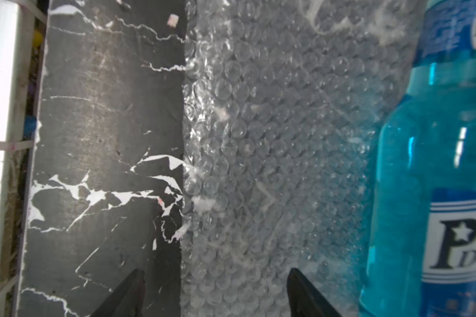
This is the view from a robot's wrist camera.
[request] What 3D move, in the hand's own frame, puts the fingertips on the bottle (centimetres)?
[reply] 11 centimetres right, 3 centimetres up and 2 centimetres forward to reach the bottle.
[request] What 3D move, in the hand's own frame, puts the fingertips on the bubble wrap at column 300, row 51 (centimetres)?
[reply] 5 centimetres right, 9 centimetres up and 7 centimetres forward to reach the bubble wrap at column 300, row 51.
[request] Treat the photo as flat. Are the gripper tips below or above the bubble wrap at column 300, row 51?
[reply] The gripper tips appear below the bubble wrap at column 300, row 51 in the photo.
